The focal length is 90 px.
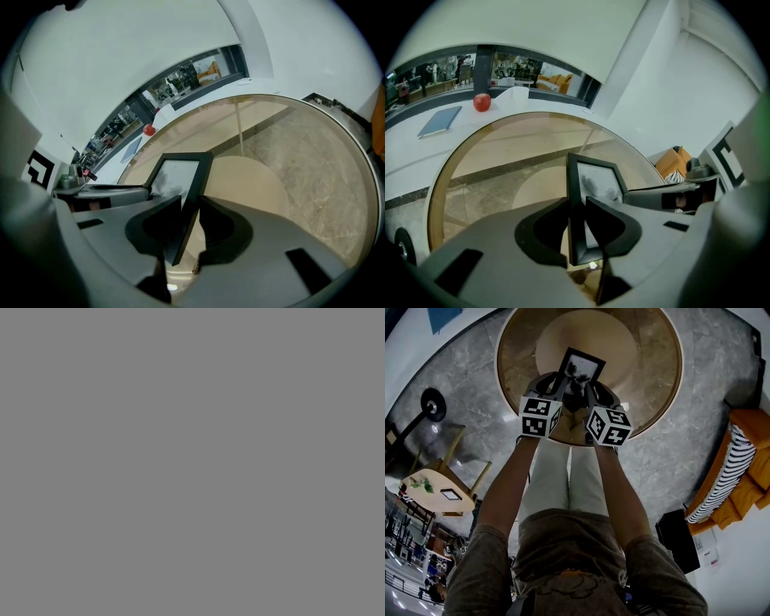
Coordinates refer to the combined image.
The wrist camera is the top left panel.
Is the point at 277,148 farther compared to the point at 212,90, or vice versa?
the point at 212,90

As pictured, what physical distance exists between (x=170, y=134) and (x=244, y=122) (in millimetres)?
285

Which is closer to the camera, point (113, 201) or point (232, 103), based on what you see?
point (113, 201)

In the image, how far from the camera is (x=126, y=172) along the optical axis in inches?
11.13

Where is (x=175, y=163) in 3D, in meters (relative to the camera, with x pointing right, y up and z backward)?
(-0.027, -0.017, -0.152)

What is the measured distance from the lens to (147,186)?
5.88 inches

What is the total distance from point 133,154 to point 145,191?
0.483 meters

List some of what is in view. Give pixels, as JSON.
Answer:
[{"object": "marbled grey floor", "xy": [312, 175]}]

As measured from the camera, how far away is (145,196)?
0.124m

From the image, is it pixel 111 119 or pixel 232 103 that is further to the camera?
pixel 111 119

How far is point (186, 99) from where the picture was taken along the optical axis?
65.8 centimetres

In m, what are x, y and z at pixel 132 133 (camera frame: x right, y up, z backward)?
(-0.531, 0.177, -0.721)

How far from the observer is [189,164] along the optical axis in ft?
0.442

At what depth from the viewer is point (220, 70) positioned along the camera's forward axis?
80.9 cm

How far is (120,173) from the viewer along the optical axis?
46.4 centimetres

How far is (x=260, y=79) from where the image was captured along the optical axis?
0.443m

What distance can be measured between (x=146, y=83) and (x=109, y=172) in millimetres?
746

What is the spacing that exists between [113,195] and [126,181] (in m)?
0.235
